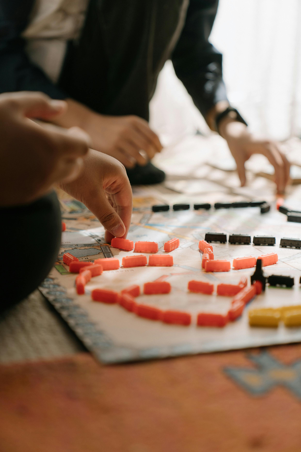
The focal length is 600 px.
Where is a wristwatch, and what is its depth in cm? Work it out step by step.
Position in the image: (230, 115)
Opposite edges: (215, 120), (239, 115)
Span in the image = sqrt((239 - 215)**2 + (120 - 115)**2) = 25 px
Physical span ~ 3.7 cm
Depth = focal length * physical span / span in the image = 600 * 3.7 / 25 = 88.8 cm
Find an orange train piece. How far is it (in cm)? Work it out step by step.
Position in the image: (211, 319)
Opposite edges: (196, 319), (228, 320)
Span in the image = sqrt((228 - 196)**2 + (320 - 319)**2) = 32 px
Physical span ~ 2.3 cm
Depth = focal length * physical span / span in the image = 600 * 2.3 / 32 = 43.1 cm
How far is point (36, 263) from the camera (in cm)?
43.4
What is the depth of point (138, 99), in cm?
90.0
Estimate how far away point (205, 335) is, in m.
0.424
